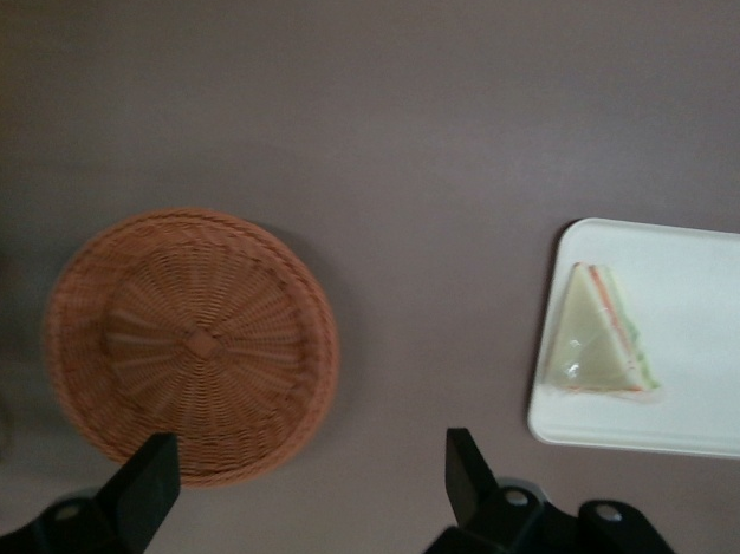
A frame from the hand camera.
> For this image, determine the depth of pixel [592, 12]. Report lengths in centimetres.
46.5 centimetres.
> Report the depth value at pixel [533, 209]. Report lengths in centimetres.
49.7 centimetres.
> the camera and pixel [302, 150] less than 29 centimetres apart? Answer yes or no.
No.
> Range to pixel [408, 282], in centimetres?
50.7 centimetres.
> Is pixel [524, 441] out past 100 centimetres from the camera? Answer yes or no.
No.
